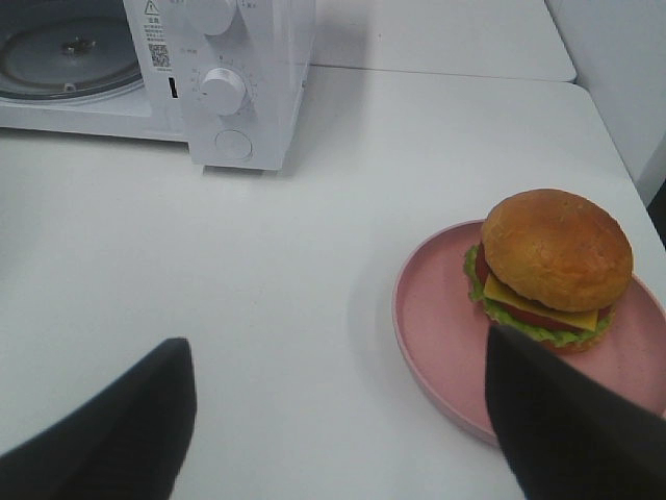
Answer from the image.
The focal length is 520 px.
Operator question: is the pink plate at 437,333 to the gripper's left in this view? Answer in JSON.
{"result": false}

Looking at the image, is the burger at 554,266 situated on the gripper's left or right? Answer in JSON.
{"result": "right"}

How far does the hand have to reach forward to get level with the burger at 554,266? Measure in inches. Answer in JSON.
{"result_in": 8.9}

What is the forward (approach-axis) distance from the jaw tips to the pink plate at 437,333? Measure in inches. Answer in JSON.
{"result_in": 10.2}

